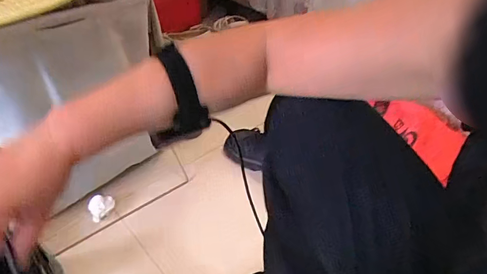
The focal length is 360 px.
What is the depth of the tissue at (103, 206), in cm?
79.4
